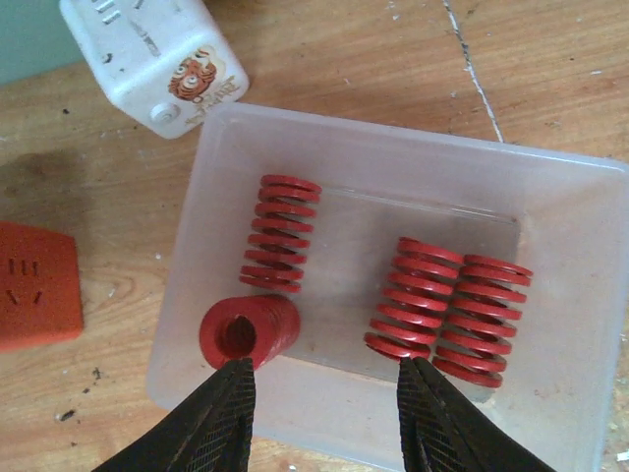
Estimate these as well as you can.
(1) Work out how far left or right the point at (280, 234) is from the claw. Report lengths in m.
Solution: 0.020 metres left
(2) Guess how far the white adapter at (157, 59) is from the lens. Report lengths in m.
Solution: roughly 0.158 metres
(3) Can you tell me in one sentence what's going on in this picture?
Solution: Two black gripper fingers hover over a translucent bin holding a few coil springs, with a white object and an orange-red object nearby on a worn wooden surface.
(4) Give me the range from the camera to the translucent plastic bin at (550, 197). Report lengths in m.
Solution: roughly 0.145 metres
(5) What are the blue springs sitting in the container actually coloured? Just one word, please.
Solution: Red
(6) What lateral offset separates the orange block at (29, 285) from the gripper's fingertips, in m?
Solution: 0.140 metres left
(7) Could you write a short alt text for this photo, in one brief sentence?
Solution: A robot gripper reaches over an open plastic container on a wooden surface.
